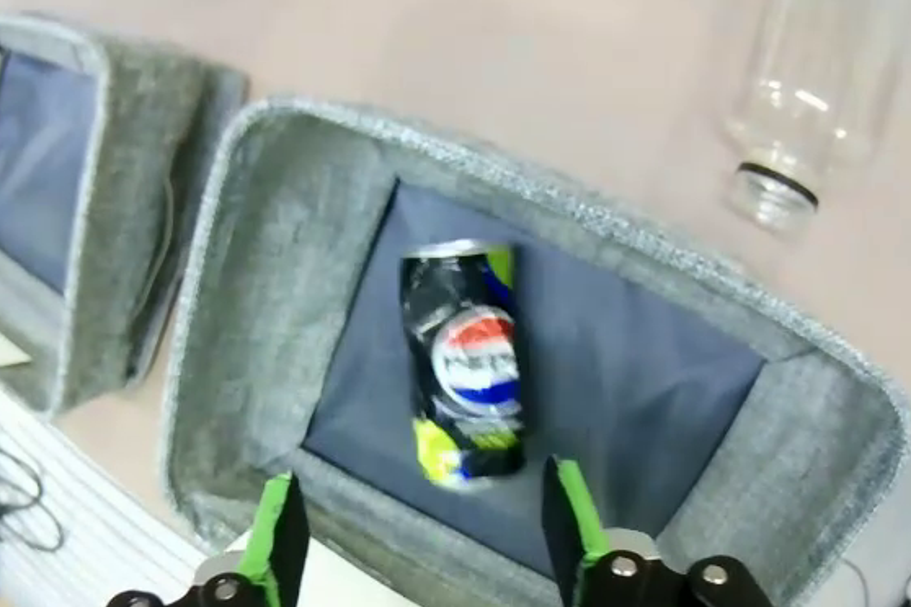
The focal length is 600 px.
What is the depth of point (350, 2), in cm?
29.1
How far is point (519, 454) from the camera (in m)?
0.271
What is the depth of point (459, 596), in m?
0.318
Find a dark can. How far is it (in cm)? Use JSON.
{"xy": [456, 284], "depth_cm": 25.8}
